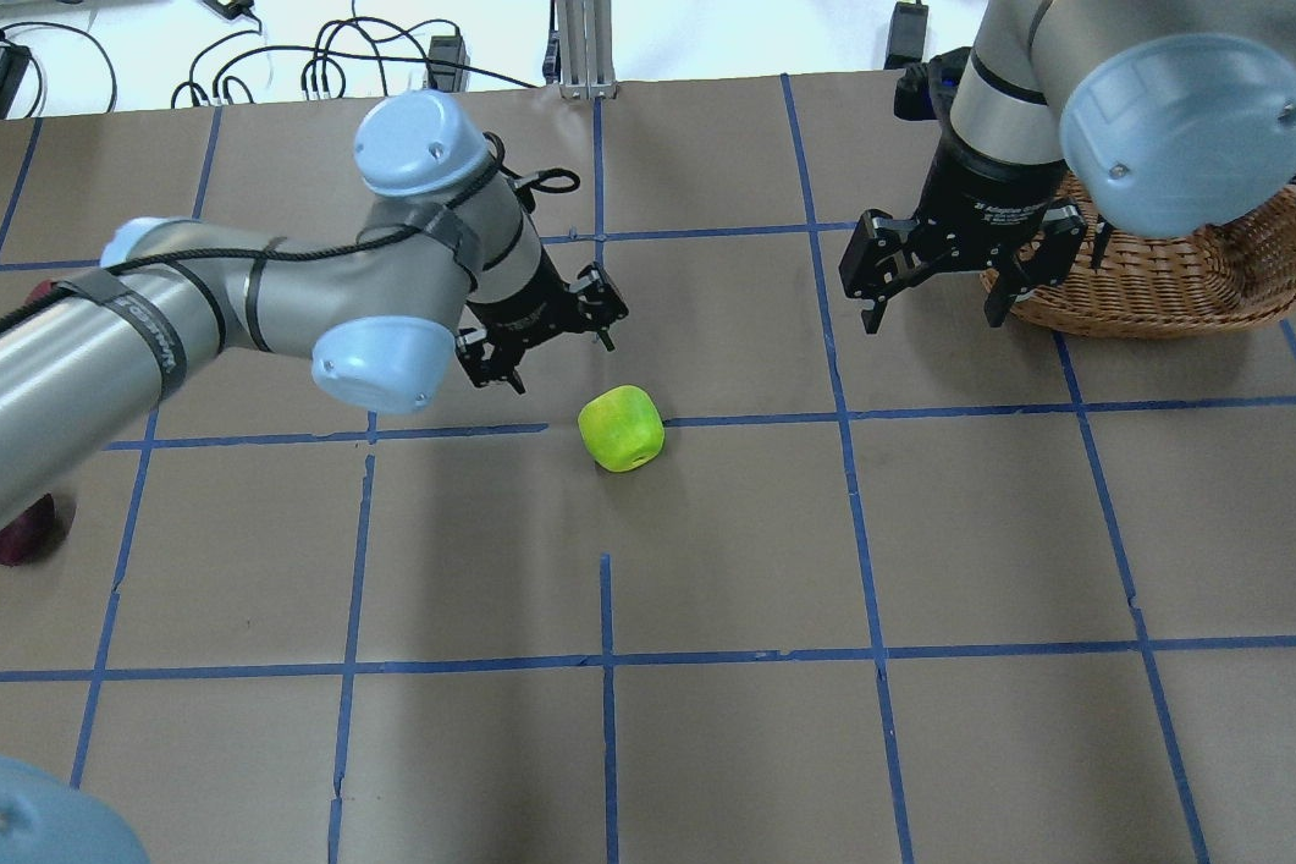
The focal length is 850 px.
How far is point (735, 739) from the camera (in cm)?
75.0
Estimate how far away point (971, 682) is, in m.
0.763
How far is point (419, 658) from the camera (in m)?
0.797
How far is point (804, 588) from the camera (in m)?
0.804
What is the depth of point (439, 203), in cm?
51.3
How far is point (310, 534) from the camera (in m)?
0.856
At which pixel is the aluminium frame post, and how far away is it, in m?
(586, 64), 1.021 m
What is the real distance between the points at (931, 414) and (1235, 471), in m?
0.289
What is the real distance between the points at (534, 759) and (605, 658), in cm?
10.8
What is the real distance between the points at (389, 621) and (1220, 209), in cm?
69.3
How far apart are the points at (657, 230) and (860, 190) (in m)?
0.241
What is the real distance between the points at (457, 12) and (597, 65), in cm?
35.8
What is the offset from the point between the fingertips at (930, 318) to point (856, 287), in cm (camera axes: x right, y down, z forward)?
-7.1, -1.4, -4.9
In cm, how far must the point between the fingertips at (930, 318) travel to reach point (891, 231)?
11.1
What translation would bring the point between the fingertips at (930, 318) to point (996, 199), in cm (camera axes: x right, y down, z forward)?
-2.0, -4.9, -14.4
